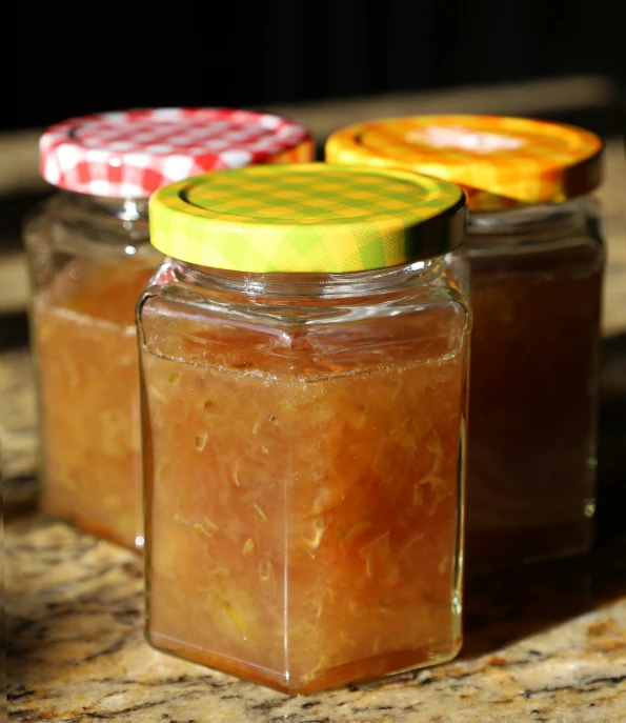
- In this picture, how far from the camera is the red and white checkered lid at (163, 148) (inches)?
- Roughly 16.2 inches.
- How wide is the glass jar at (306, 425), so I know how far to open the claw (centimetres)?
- I'd put it at 6.5 centimetres.
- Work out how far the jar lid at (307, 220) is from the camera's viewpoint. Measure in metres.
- Somewhere near 0.340 metres.
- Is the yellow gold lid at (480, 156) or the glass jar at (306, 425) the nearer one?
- the glass jar
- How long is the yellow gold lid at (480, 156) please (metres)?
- Around 0.064 metres long.
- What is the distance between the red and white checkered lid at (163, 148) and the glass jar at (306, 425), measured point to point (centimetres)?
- The distance is about 9.6 centimetres.
